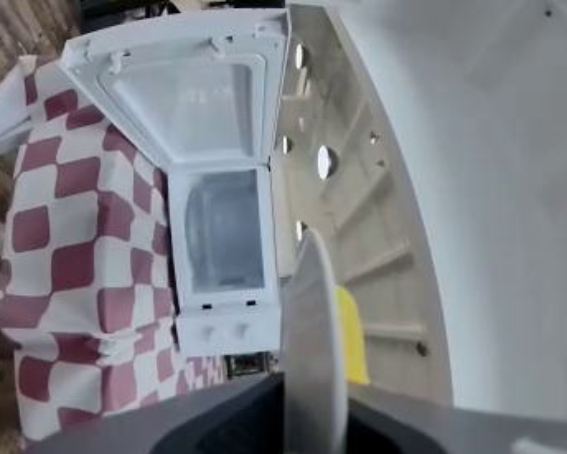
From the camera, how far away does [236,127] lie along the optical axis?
41.1 cm

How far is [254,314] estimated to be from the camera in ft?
1.733

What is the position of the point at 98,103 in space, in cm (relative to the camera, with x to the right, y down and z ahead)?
(-23.3, -16.2, 25.9)

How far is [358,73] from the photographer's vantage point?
7.691ft

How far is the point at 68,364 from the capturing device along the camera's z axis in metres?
0.250

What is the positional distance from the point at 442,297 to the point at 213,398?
6.006 ft

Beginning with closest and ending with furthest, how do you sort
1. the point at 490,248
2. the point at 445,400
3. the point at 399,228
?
the point at 445,400, the point at 490,248, the point at 399,228

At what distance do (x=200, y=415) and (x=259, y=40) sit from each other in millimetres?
296

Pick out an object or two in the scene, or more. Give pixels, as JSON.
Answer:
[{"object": "corn", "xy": [351, 331]}, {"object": "plate", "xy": [312, 375]}]

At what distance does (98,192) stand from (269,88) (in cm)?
28.9

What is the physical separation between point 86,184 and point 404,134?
86.21 inches

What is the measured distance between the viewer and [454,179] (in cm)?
185.5

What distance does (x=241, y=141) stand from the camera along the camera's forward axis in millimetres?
462

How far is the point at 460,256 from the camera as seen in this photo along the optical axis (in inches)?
63.39

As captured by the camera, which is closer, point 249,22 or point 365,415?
point 365,415

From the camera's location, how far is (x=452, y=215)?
1.721 metres

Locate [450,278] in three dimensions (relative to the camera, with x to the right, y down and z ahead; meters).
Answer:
(1.182, 0.342, 1.535)

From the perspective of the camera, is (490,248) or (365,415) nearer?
(365,415)
